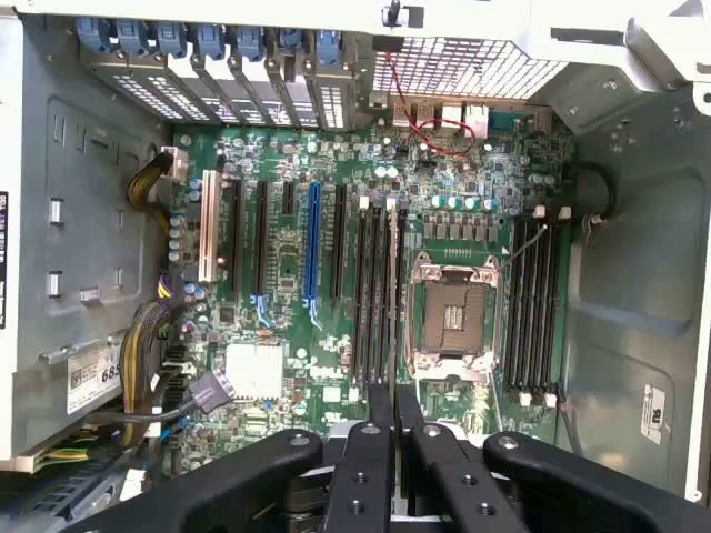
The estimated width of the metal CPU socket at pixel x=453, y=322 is 0.05 meters.
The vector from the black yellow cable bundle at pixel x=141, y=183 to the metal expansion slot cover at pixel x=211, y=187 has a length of 0.06 meters.
